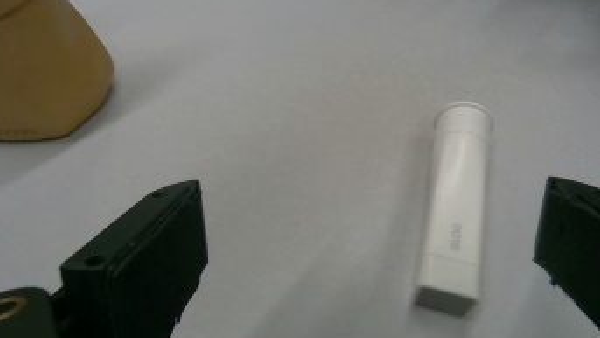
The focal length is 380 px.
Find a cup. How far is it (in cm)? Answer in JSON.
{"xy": [20, 60], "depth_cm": 16.1}
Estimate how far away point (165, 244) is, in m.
0.073
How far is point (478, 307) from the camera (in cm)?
13.4
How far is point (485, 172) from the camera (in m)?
0.150
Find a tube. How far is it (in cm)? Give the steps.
Position in the image: (455, 218)
Opposite edges: (430, 205), (483, 211)
Size in the image = √((483 − 430)² + (211 − 205)²) = 53 px
True size ≈ 1.9 cm
Distance from the camera = focal length × true size / size in the image = 380 × 1.9 / 53 = 13.6 cm
